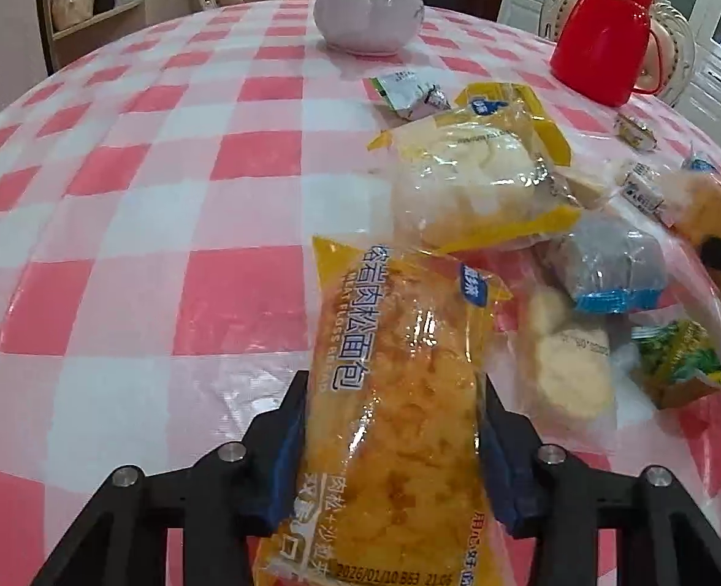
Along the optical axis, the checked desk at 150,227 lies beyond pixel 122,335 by 1.5 inches.
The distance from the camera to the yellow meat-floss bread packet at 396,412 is 3.7 inches.
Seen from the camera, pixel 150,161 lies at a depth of 8.2 inches.
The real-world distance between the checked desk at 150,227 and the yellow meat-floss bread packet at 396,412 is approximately 6.1 inches.
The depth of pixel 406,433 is 3.6 inches.
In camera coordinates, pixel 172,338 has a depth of 5.4 inches.
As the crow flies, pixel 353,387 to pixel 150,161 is 8.1 inches.
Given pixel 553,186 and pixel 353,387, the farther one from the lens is pixel 553,186.
